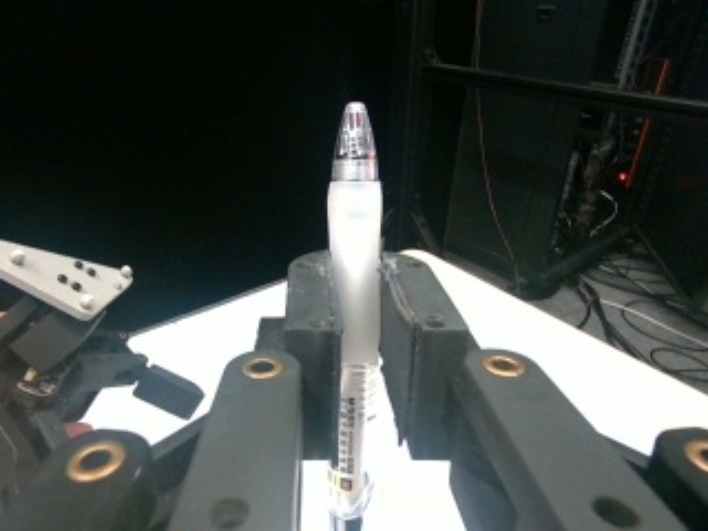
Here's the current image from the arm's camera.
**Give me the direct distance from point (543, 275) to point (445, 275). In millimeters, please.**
About 1204 mm.

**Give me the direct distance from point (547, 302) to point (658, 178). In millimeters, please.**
About 659 mm.

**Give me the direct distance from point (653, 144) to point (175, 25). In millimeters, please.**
About 1846 mm.

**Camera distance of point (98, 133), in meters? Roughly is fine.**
About 0.64 m.

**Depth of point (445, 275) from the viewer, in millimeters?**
Point (445, 275) sits about 612 mm away.

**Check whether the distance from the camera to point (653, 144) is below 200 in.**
Yes.

